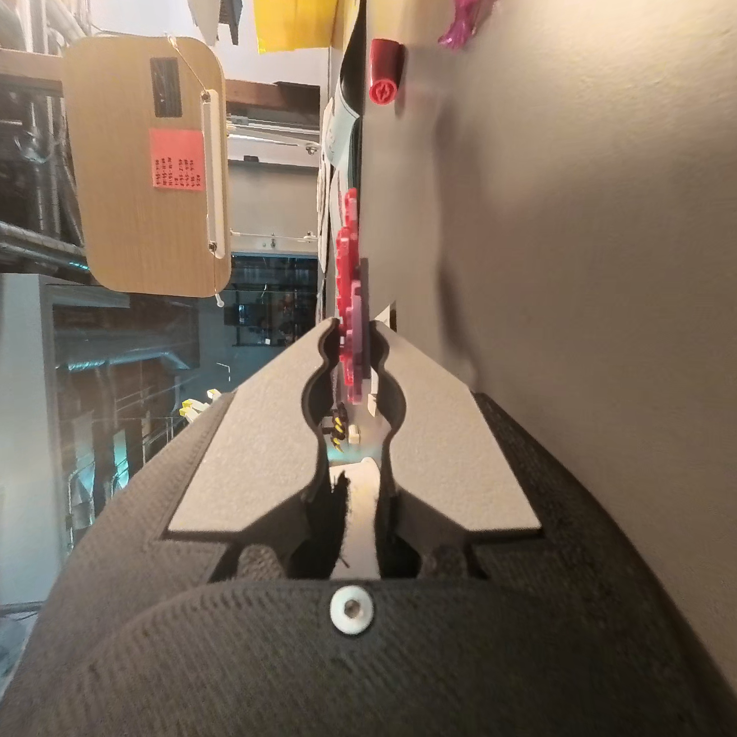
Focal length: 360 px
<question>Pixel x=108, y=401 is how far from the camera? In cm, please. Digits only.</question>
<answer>412.7</answer>
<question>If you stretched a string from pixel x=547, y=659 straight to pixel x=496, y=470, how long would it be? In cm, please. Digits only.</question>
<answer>3.4</answer>
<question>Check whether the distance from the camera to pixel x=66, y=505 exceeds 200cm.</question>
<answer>yes</answer>
